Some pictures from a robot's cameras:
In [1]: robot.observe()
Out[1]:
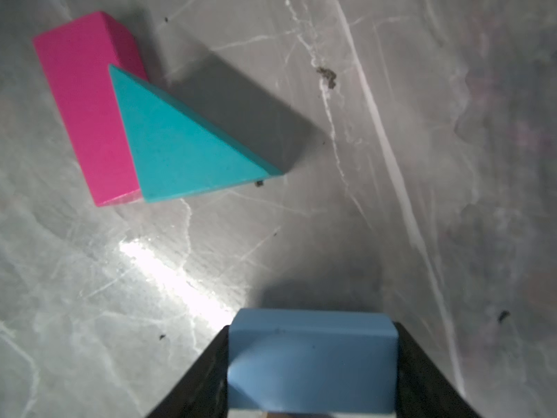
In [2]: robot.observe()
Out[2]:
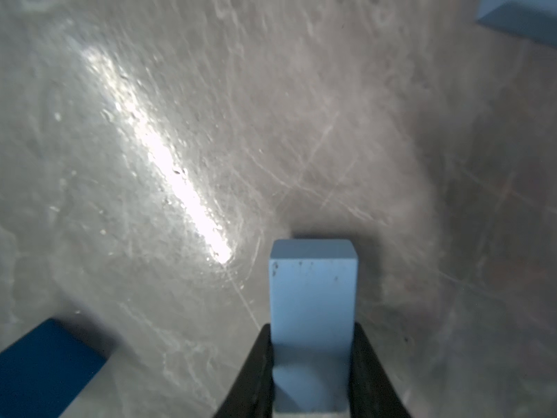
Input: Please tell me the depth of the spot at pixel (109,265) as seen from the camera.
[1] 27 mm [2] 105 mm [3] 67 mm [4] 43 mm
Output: 2
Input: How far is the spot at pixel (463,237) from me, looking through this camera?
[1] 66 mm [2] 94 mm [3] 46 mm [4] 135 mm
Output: 2
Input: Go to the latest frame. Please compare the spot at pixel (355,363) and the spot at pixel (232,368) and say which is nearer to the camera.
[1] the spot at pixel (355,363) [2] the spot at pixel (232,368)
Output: 1
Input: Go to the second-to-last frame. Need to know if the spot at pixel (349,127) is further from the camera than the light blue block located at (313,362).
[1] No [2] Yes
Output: 2
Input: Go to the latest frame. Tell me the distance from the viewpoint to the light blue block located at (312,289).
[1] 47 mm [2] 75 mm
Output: 2
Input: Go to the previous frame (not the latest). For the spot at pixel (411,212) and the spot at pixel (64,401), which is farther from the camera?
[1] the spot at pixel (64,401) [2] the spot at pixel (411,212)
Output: 1
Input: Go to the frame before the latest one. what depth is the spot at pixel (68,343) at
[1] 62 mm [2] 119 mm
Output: 2
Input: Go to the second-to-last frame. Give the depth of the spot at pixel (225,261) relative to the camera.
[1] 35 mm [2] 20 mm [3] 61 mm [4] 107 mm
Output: 4
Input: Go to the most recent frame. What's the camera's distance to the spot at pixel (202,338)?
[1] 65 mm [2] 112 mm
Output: 2
